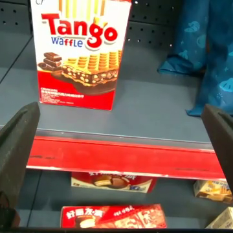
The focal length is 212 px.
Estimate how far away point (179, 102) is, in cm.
32.2
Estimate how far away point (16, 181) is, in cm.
8.9
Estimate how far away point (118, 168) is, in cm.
26.4
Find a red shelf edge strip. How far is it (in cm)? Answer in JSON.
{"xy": [94, 158], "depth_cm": 25.6}
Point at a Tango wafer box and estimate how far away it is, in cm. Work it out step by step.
Pixel: (81, 52)
Opposite edges: (36, 55), (121, 55)
Apparent size = 121 − 36 = 85 px
Physical size ≈ 9.6 cm
Distance = focal length × physical size / apparent size = 212 × 9.6 / 85 = 23.9 cm
